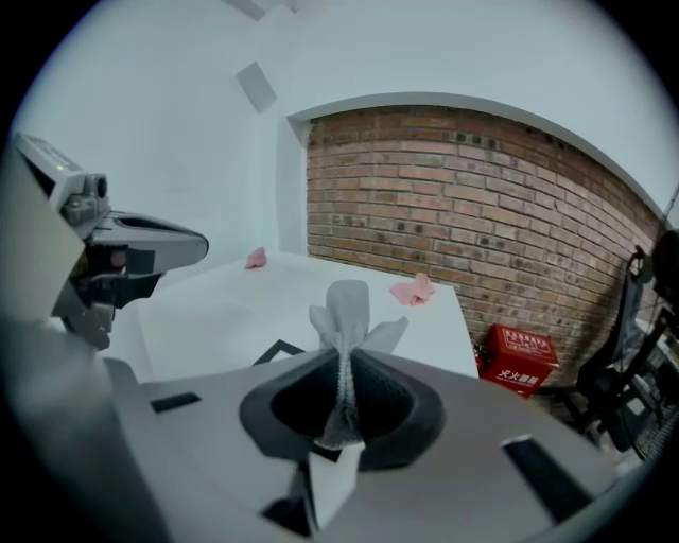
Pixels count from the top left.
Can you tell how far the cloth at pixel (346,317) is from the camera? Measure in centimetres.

It's 12.4 cm away.

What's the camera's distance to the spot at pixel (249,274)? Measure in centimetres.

About 48.8 cm.

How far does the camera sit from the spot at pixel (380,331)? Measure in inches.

Looks like 4.6 in.

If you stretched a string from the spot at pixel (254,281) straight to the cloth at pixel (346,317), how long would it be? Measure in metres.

~0.421 m

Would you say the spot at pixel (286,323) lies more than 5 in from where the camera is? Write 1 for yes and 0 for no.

1

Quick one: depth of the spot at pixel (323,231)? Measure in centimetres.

Roughly 84.6 cm.

